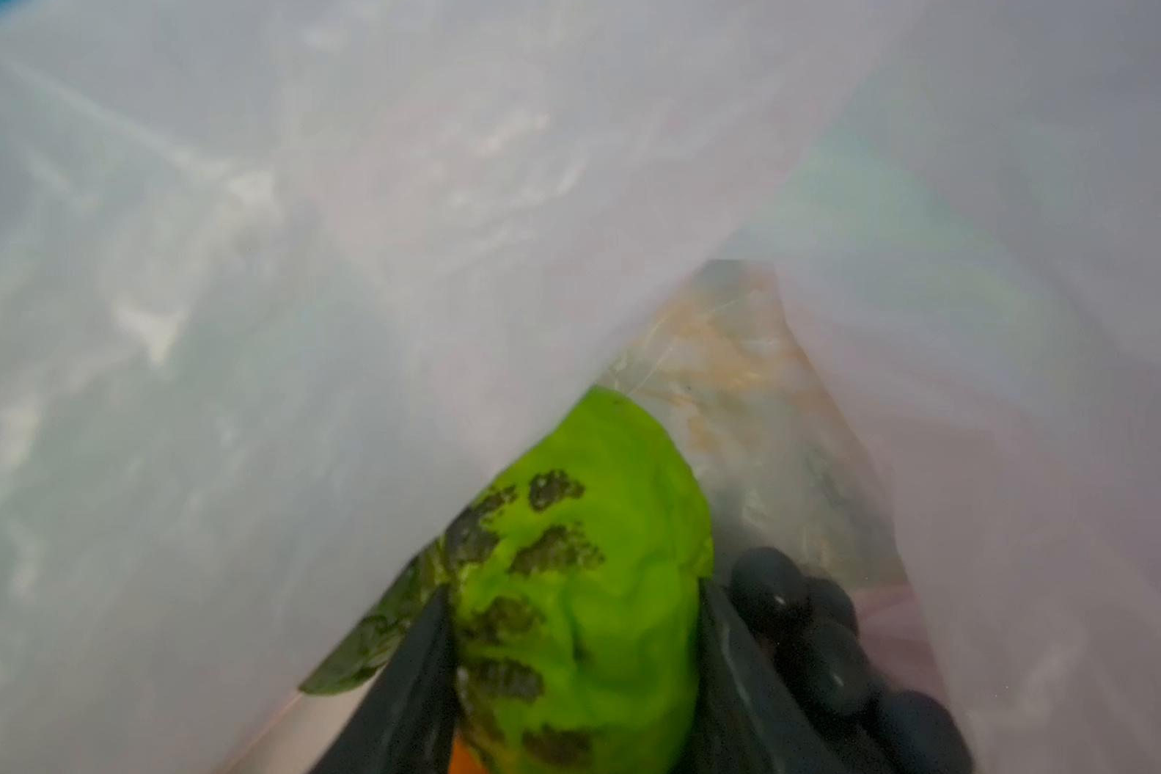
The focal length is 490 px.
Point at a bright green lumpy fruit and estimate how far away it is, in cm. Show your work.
Pixel: (579, 549)
Edges: (452, 584), (697, 584)
Span in pixels = 697 - 452 = 245 px
Actual span ≈ 3.9 cm
Depth = focal length * actual span / span in pixels = 490 * 3.9 / 245 = 7.8 cm
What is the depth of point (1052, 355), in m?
0.143
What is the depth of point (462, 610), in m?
0.073
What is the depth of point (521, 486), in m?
0.080
